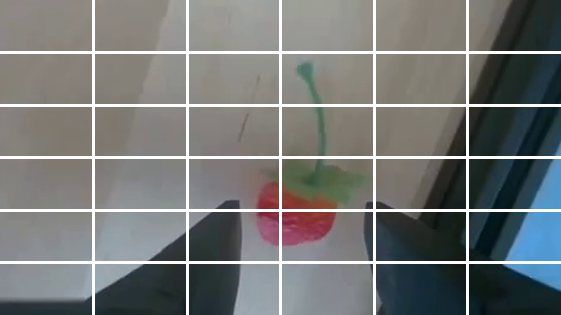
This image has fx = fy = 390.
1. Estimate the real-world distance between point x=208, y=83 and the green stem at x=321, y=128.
3.8 centimeters
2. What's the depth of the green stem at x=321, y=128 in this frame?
12.8 centimeters
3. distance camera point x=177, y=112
11.9 centimeters
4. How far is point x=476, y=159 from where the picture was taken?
13.5 centimeters
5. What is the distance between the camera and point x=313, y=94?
12.6 centimeters
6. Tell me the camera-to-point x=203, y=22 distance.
11.5 centimeters
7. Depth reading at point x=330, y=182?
13.1 centimeters
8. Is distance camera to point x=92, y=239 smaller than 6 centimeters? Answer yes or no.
no
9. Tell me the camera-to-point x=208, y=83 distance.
12.0 centimeters
